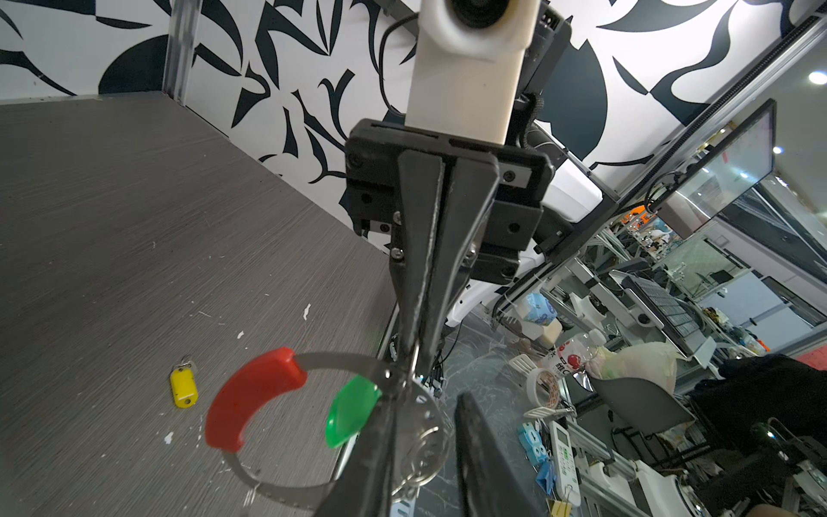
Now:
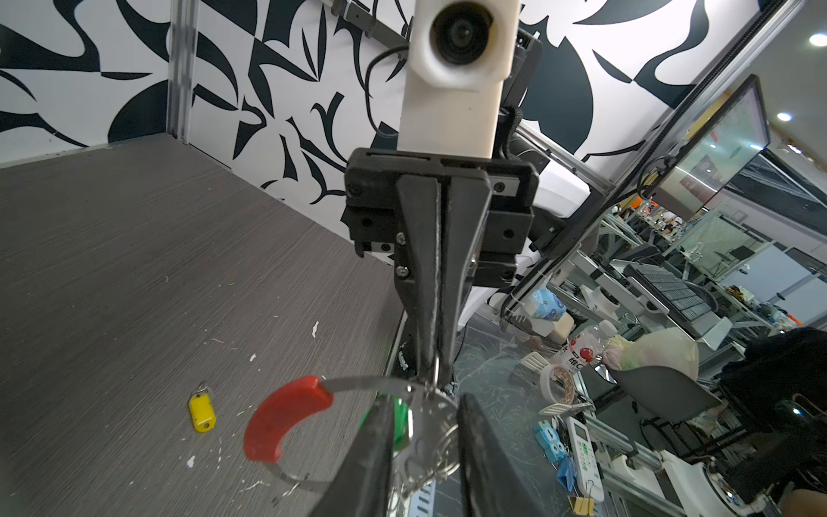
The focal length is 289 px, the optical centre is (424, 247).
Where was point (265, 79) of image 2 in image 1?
[272, 46]
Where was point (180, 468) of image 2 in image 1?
[157, 444]
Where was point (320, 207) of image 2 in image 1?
[319, 188]
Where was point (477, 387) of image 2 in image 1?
[465, 384]
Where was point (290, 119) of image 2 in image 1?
[295, 92]
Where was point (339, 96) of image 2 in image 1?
[349, 73]
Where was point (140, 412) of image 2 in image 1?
[117, 382]
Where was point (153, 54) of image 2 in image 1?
[155, 4]
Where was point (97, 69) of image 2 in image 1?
[92, 12]
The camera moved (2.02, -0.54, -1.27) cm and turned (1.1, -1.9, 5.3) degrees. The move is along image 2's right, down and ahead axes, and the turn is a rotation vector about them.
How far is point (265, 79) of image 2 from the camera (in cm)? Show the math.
In image 1: (272, 46)
Lens distortion: small, but non-square pixels can throw off triangulation
Estimated depth ≈ 69.1 cm
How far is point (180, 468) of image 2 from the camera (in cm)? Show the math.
In image 1: (157, 444)
Lens distortion: small, but non-square pixels can throw off triangulation
Estimated depth ≈ 33.3 cm
